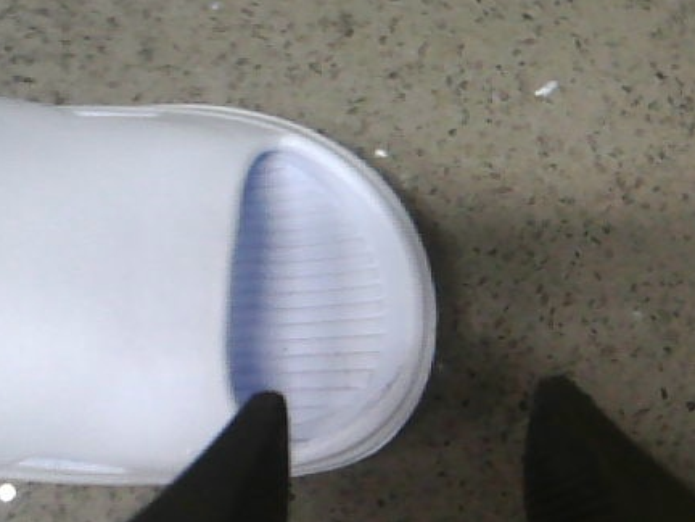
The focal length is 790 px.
* **Euclidean distance the slipper at pixel (150, 295) to the spot at pixel (364, 353) (meters):** 0.052
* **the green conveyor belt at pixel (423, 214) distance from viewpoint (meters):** Green conveyor belt not found
* **lens-to-spot at pixel (320, 468) distance (meters):** 0.196
